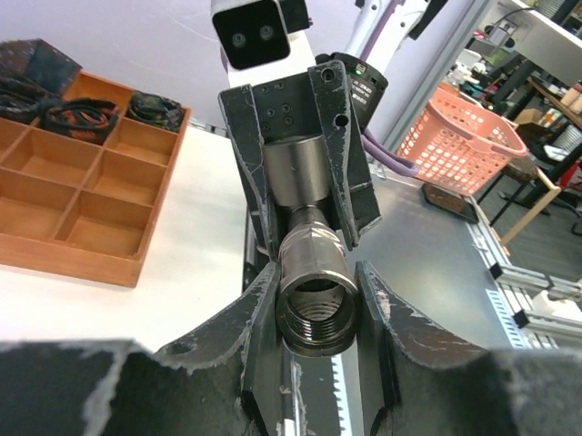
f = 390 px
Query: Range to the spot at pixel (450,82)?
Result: about 47.0 inches
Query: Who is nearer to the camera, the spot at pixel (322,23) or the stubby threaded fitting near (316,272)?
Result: the stubby threaded fitting near (316,272)
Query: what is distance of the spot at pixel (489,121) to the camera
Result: about 38.9 inches
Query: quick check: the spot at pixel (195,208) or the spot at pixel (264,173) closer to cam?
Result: the spot at pixel (264,173)
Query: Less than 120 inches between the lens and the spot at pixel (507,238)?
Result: yes
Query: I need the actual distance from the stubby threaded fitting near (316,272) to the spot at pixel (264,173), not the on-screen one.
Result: about 4.0 inches
